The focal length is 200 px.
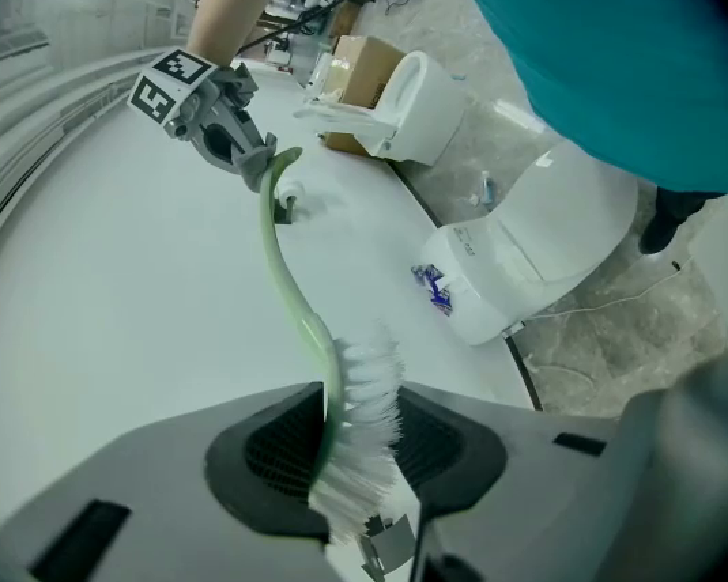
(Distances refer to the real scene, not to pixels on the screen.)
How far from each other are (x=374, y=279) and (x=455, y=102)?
1217 millimetres

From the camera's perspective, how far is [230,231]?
65.1cm

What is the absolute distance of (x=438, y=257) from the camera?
63.6cm

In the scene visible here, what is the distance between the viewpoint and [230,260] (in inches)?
23.54

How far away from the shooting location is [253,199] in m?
0.78

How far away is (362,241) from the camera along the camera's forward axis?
0.90 metres

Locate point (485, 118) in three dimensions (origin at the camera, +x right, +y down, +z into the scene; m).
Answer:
(0.744, -1.016, 0.915)

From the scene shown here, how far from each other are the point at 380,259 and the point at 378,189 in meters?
0.62

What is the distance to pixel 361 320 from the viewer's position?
2.276ft

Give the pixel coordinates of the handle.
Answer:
(278, 276)

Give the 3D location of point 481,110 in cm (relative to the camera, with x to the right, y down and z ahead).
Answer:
(73.4, -108.3, 91.4)

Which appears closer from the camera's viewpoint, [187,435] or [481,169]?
[187,435]

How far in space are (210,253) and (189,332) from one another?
27.9 cm

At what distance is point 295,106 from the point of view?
161.9cm

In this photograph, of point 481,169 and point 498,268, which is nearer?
point 498,268

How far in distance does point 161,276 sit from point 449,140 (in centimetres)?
170.6

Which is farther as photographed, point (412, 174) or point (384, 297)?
point (412, 174)

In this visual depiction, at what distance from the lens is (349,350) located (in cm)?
11.2
